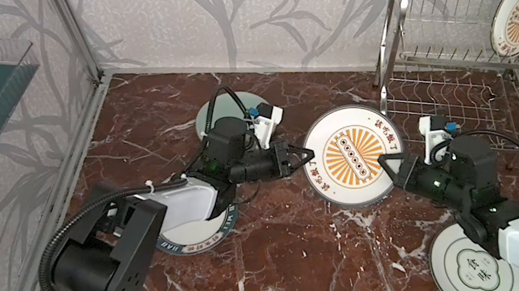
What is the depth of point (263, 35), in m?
1.197
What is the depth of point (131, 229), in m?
0.498
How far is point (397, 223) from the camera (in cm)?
95.5
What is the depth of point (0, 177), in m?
0.888
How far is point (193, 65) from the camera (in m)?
1.276
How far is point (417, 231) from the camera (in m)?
0.944
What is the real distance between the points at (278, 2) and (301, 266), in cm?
63.2
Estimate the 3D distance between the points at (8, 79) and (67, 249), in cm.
36.4
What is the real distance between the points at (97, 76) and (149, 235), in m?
0.876
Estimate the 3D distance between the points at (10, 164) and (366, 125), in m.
0.739
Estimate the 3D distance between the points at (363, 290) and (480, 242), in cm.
29.4
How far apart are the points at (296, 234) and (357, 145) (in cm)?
23.8
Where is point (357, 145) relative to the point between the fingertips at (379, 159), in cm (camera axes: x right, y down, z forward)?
-4.1, -2.5, 1.5
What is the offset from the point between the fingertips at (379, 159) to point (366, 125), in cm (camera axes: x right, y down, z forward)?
-2.1, -6.5, 2.1
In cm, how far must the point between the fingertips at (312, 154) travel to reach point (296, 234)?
18.6
